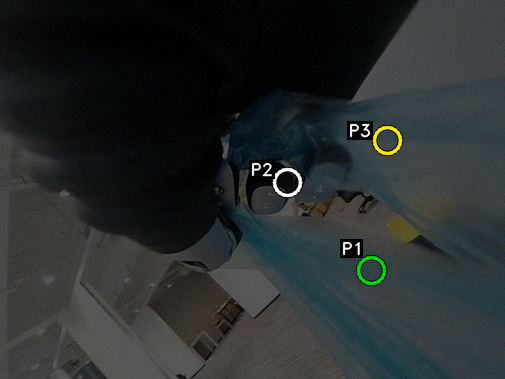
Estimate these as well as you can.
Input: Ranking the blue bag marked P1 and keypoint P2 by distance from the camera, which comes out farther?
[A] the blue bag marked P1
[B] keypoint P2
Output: A
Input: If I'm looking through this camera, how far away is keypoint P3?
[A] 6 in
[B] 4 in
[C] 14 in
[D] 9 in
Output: A
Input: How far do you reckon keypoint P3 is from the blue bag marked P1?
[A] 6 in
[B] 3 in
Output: B
